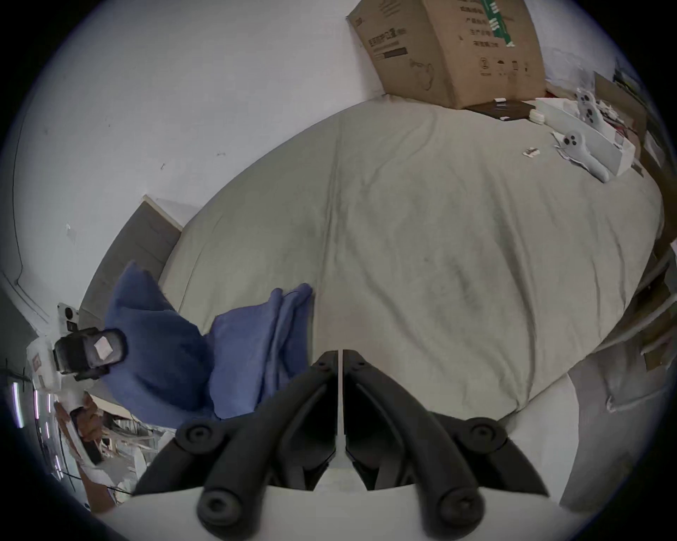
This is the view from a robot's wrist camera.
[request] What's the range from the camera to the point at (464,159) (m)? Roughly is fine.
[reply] The depth is 0.27 m.
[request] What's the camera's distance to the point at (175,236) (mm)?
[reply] That's 1020 mm.
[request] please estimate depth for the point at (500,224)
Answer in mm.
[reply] Estimated at 184 mm.
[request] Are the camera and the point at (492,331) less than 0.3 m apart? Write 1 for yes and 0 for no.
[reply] 1
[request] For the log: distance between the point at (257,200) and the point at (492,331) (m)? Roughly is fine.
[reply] I get 0.61 m.
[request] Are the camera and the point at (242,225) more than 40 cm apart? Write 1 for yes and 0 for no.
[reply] 1
